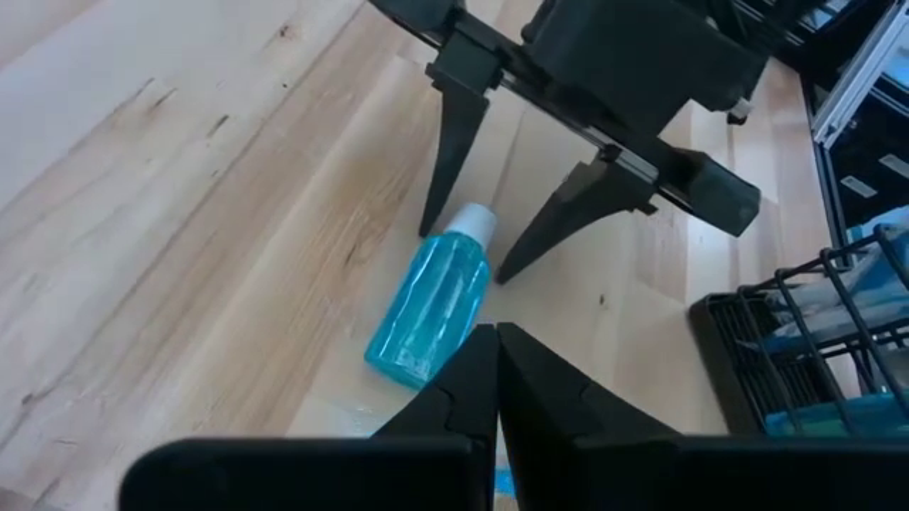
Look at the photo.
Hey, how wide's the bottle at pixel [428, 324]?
Somewhere near 3.4 cm.
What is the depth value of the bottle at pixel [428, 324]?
Roughly 18.9 cm.
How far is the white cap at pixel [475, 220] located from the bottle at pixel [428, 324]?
I'd say 5.8 cm.
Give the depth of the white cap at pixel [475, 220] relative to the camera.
Close to 22.0 cm.
